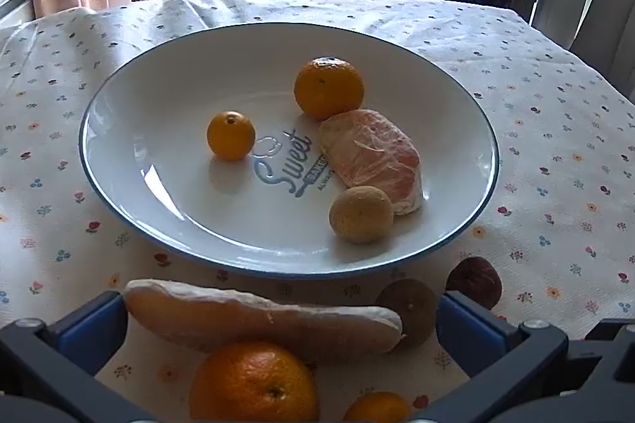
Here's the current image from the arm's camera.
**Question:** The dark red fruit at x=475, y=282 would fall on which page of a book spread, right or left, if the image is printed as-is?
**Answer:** right

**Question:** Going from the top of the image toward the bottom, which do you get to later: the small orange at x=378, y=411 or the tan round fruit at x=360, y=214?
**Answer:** the small orange

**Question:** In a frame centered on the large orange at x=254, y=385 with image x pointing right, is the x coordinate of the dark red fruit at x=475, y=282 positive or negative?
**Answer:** positive

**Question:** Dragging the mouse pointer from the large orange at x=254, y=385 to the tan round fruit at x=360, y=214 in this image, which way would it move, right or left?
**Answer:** right

